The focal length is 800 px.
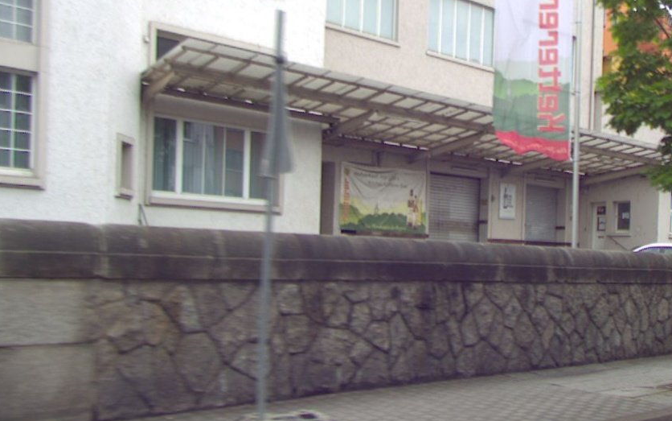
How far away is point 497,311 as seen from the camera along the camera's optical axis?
9635 mm

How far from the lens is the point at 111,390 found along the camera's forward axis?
673 cm

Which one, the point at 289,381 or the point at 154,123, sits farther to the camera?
the point at 154,123

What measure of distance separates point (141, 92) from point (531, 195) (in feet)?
55.0

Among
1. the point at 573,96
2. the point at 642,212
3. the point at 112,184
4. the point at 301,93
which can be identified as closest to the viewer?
the point at 573,96

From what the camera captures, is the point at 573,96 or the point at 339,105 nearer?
the point at 573,96

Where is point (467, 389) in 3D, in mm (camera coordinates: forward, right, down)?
(8309, 1404, 1826)

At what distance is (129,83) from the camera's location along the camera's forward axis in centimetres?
1741

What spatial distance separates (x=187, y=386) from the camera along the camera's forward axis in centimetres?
718

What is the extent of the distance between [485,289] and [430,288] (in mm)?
935

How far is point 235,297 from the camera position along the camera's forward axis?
24.5ft

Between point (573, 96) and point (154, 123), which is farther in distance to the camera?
point (154, 123)

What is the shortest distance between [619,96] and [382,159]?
51.7ft

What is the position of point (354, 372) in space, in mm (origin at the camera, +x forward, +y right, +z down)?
(8313, 196, 1637)

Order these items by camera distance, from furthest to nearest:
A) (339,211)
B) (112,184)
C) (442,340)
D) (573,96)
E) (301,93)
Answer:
1. (339,211)
2. (301,93)
3. (112,184)
4. (573,96)
5. (442,340)

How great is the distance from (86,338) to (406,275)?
353 centimetres

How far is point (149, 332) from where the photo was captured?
6.97 meters

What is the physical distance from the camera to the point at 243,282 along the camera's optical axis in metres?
7.53

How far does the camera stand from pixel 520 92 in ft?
39.5

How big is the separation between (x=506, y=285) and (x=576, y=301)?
4.64ft

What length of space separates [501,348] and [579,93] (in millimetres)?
4130

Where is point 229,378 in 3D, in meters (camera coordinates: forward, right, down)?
(7.40, -0.98, 1.50)

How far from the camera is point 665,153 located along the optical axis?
897 cm
